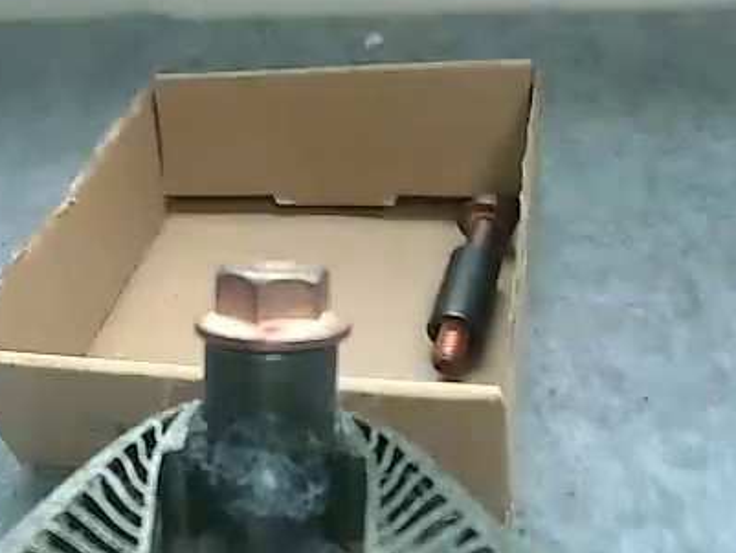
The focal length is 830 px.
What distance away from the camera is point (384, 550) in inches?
3.76

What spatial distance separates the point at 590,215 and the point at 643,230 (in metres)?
0.019

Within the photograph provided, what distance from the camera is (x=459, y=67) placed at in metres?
0.295

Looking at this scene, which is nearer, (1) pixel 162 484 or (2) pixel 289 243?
(1) pixel 162 484

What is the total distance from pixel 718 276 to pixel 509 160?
79mm

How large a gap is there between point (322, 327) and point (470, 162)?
21.2cm

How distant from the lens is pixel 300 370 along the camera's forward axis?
10.4 centimetres

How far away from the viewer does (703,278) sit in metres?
0.278

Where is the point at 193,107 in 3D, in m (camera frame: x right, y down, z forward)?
(-0.069, -0.067, 0.324)

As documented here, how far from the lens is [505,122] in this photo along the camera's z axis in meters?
0.298

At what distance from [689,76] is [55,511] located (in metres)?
0.343

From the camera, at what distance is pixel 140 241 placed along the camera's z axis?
0.320 m

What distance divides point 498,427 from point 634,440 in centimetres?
6.0

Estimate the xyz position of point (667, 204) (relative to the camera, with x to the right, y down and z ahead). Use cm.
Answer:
(10.8, -2.6, 30.7)

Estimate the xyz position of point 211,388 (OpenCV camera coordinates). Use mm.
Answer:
(-20, 15, 107)

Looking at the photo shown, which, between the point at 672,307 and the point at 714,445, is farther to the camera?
the point at 672,307

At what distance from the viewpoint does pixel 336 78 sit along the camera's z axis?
1.006 feet

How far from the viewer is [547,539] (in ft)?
0.715

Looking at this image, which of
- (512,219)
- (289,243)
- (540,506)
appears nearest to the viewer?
(540,506)

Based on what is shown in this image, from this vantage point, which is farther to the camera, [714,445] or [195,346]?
[195,346]

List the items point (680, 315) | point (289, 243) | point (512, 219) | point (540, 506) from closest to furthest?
point (540, 506) < point (680, 315) < point (512, 219) < point (289, 243)

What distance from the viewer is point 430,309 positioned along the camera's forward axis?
0.282 metres

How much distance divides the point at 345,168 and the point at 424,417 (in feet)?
0.472
